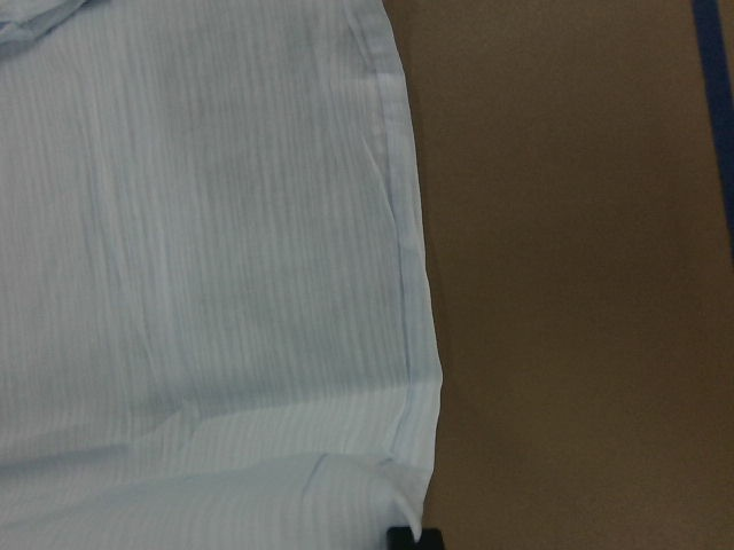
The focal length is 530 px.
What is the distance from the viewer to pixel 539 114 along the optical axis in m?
0.236

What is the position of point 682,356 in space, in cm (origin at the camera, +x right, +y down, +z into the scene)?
(13.6, 3.6, 22.8)

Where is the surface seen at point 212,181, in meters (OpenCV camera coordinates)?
(-0.078, -0.046, 0.265)

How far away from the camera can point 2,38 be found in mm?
280

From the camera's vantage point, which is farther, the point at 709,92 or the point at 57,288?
the point at 57,288

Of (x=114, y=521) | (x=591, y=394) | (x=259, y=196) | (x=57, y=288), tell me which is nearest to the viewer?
(x=114, y=521)

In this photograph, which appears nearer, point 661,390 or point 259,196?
point 661,390

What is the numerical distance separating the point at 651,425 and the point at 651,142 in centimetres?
12.3

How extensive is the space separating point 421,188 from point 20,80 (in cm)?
22.4

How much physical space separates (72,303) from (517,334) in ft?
0.752

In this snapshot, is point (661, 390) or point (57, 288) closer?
point (661, 390)

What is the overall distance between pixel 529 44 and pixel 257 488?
224 mm

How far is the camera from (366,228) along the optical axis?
9.89 inches

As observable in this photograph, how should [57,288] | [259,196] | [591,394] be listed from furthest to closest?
[57,288] → [259,196] → [591,394]

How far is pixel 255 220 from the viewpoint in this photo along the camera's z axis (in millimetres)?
261

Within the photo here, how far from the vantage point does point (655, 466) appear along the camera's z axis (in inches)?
9.12

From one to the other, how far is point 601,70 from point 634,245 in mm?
78

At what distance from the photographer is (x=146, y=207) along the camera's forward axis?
10.72 inches

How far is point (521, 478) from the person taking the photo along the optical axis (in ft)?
0.796

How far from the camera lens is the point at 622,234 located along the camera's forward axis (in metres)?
0.231

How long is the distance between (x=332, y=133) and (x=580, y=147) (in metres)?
0.113

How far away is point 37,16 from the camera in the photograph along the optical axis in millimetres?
275

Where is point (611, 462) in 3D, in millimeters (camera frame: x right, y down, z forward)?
(108, 84, 235)
